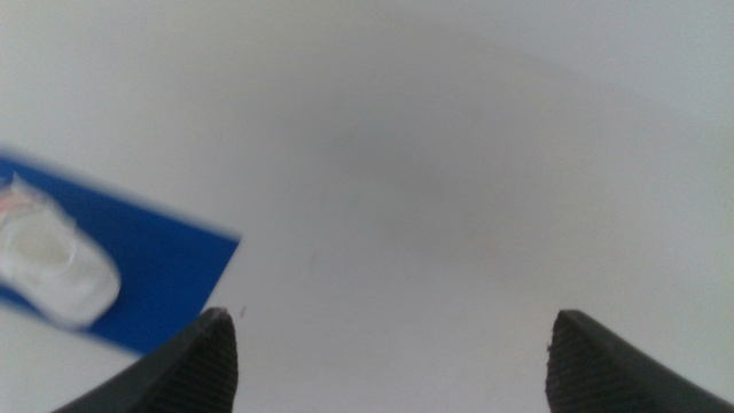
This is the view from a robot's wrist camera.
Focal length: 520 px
- So how far away from us is the mat at <161, 275> in this picture in cm? Leave out the unit.
= 36.6
- Which one is closer up, the point at <283, 344> or the point at <453, 195>?
= point at <283, 344>
- Tell me the distance from the viewpoint to the point at <672, 77>. [cm] Leave out the unit.
= 51.7
- The point at <340, 347> further away than the point at <265, 152>? Yes or no?
= no
- Distance from camera: which is greater, the point at <75, 295> or the point at <101, 44>?
= point at <101, 44>
- Let me check the distance from the point at <101, 44> to the mat at <161, 275>. [cm] Leave out the unit.
= 24.2
